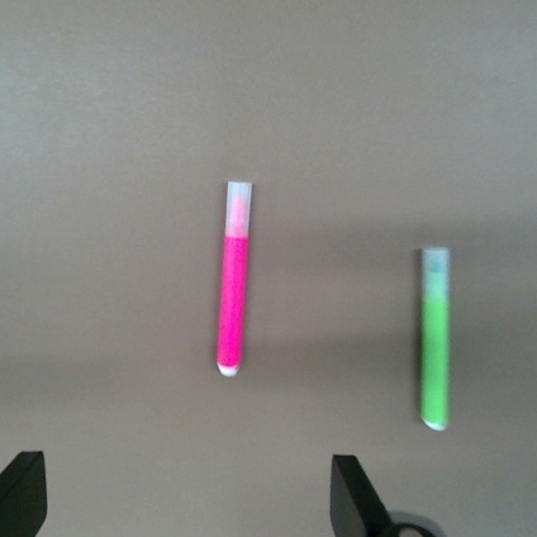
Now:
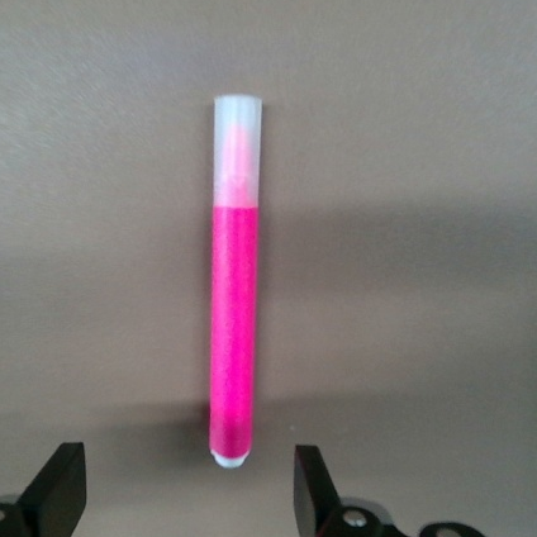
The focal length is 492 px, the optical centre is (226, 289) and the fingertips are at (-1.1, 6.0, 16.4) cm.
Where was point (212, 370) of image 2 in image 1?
[220, 324]
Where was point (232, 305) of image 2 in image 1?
[233, 288]
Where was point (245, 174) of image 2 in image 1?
[242, 220]
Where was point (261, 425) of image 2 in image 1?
[246, 353]
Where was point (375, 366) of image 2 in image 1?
[307, 322]
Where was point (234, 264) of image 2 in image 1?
[235, 266]
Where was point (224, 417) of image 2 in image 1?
[226, 348]
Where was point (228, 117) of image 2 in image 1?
[234, 192]
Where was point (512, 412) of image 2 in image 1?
[381, 351]
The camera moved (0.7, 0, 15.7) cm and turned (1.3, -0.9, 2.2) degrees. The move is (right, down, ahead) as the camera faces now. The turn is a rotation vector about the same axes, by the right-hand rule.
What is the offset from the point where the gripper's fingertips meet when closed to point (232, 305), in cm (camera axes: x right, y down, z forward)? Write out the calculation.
Same point in image 1: (233, 288)
Lens distortion: small
Corrected for the turn = (233, 288) rotated by (-1.3, 0.9, -2.2) degrees = (241, 299)
Shift in x = 241 - 232 = 9 px, too small to triangulate
Depth ≈ 17.1 cm
Right of the camera = (x - centre x) · depth / focal length = (232 - 226) · 17.1 / 492 = 0.2 cm
Down from the camera = (y - centre y) · depth / focal length = (305 - 289) · 17.1 / 492 = 0.6 cm
From the fingertips = (right, down, depth) - fingertips = (0.2, 0.6, 17.1) - (-1.1, 6.0, 16.4) = (1.3, -5.4, 0.7) cm
Between the fingers? no
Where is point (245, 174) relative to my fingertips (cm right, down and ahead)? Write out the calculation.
Same point in image 1: (242, 220)
Lens distortion: small
Corrected for the turn = (242, 220) rotated by (-1.3, 0.9, -2.2) degrees = (247, 231)
Shift in y = 231 - 174 = 57 px
Pixels from centre = 231 - 289 = -58 px
Depth = (focal length · move down - pixels from centre · move ahead) / shift = (492 · 0 - (-58) · 15.7) / 57 = (0 - (-910.6)) / 57 = 910.6 / 57 = 16.0 cm
Right of the camera = (x - centre x) · depth / focal length = (245 - 226) · 16.0 / 492 = 0.6 cm
Down from the camera = (y - centre y) · depth / focal length = (174 - 289) · 16.0 / 492 = -3.7 cm
From the fingertips = (right, down, depth) - fingertips = (0.6, -3.7, 16.0) - (-1.1, 6.0, 16.4) = (1.7, -9.7, -0.4) cm
Between the fingers? no
